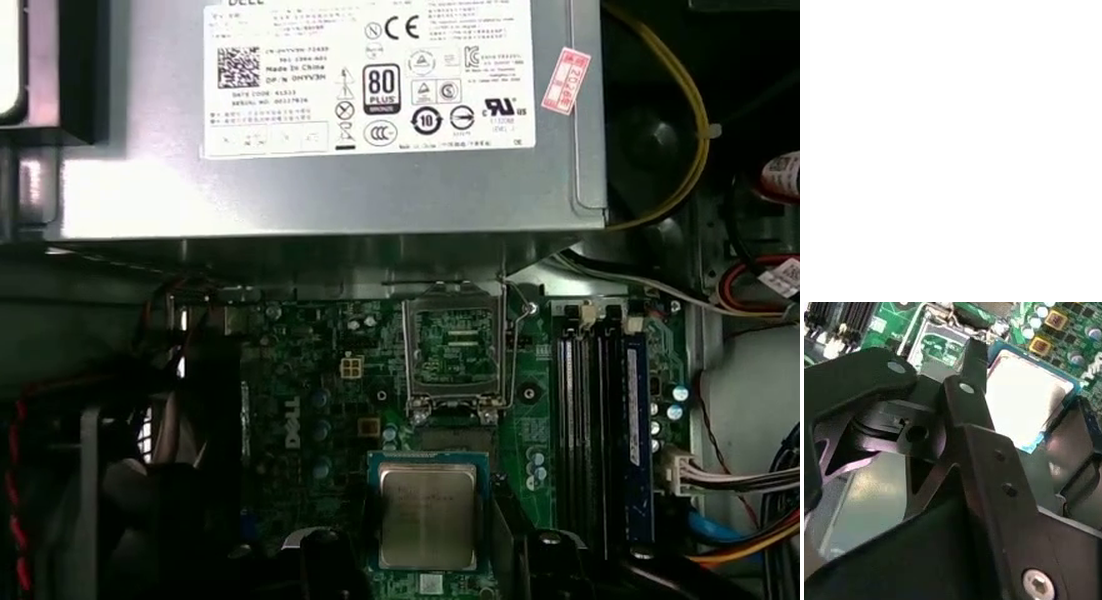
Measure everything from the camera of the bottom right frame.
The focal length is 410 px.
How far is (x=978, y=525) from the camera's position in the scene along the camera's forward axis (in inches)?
2.90

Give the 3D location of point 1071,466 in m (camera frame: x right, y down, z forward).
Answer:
(0.039, 0.005, 0.131)

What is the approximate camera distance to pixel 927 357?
9.78 inches

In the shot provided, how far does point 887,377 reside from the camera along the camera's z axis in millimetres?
102

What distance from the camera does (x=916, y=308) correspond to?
0.229 metres

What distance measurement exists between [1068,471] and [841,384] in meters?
0.076

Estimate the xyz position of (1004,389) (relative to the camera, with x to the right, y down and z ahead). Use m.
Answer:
(0.018, -0.022, 0.143)

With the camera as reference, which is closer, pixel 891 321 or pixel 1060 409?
pixel 1060 409

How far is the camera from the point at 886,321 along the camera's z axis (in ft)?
0.772

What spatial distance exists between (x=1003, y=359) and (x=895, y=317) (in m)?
0.119

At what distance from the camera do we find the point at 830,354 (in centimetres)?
23.1

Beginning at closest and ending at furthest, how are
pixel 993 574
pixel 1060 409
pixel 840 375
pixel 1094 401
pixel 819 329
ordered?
pixel 993 574 < pixel 840 375 < pixel 1060 409 < pixel 819 329 < pixel 1094 401

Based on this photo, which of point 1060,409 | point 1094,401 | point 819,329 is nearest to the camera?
point 1060,409

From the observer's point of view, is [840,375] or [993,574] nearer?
[993,574]

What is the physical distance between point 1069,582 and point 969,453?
3.2 cm

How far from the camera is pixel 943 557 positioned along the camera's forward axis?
0.231ft

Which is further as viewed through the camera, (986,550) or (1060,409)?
(1060,409)

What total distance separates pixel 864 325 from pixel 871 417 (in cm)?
14.6

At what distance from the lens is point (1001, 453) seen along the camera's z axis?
89mm

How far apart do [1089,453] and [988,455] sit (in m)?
0.050

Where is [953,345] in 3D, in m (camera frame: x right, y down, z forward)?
(0.000, -0.064, 0.242)

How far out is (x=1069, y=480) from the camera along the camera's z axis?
128 millimetres

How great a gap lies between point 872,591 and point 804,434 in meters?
0.032
